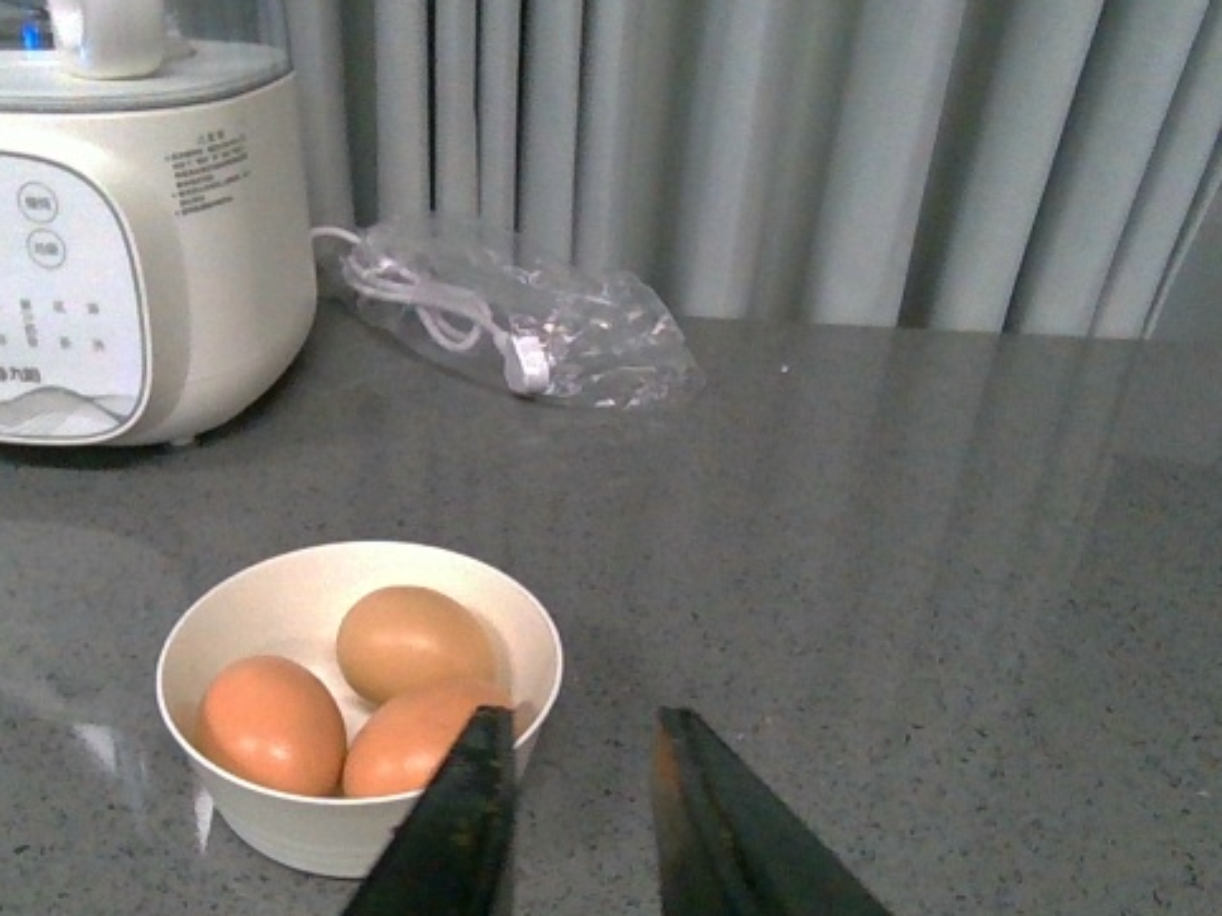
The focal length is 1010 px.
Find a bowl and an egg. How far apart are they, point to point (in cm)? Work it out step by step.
Bowl: at (284, 608), depth ≈ 34.4 cm
Egg: at (266, 717), depth ≈ 28.6 cm
Difference in the image plane ≈ 2.6 cm
Depth difference = 34.4 - 28.6 = 5.8 cm
Total distance = √(difference in the image plane² + depth difference²) = √(2.6² + 5.8²) = 6.4 cm
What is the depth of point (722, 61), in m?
0.638
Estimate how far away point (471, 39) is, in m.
0.630
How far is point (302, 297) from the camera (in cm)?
55.6
